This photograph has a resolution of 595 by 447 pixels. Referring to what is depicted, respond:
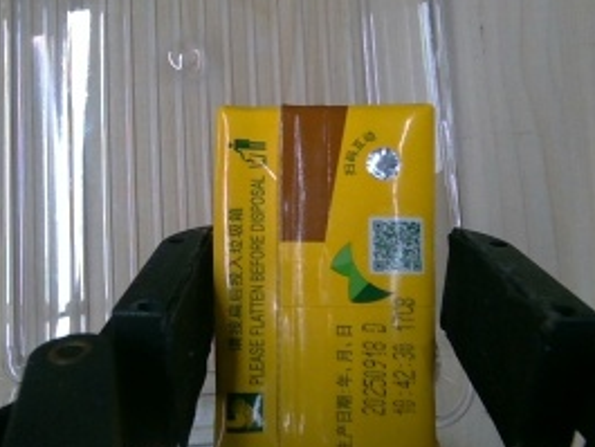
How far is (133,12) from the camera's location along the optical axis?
204 mm

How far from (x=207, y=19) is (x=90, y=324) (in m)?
0.14

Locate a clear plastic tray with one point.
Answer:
[66, 183]

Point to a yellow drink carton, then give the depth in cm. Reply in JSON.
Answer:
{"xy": [324, 295], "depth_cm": 8.4}

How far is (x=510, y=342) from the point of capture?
0.08 m

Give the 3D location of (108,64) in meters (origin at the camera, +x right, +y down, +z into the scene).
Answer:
(-0.079, -0.067, 0.201)

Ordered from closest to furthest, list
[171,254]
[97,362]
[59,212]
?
1. [97,362]
2. [171,254]
3. [59,212]

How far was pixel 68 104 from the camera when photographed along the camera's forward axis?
7.83 inches

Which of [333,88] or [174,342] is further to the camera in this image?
[333,88]

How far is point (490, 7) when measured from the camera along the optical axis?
0.704ft

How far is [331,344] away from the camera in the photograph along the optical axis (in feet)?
0.27

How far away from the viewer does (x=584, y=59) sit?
216 millimetres

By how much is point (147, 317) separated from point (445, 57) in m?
0.19

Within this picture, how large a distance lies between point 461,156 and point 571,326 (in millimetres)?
151

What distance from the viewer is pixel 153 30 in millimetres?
204

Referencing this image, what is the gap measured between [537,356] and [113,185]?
0.563 ft

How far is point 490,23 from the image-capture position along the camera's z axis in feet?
0.70

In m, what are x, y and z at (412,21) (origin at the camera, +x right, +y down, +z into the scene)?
(0.049, -0.087, 0.211)

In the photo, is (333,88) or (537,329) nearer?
(537,329)
